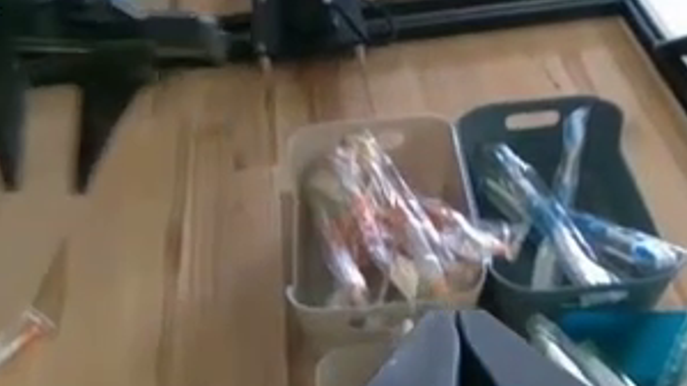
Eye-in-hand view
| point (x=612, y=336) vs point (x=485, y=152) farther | point (x=485, y=152) |
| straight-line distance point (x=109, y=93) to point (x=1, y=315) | 30.2 cm |
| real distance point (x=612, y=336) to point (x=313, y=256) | 23.1 cm |
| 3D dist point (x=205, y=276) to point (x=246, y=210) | 8.1 cm |
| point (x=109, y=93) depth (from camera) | 41.1 cm |
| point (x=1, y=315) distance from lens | 62.2 cm |
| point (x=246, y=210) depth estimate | 68.3 cm |
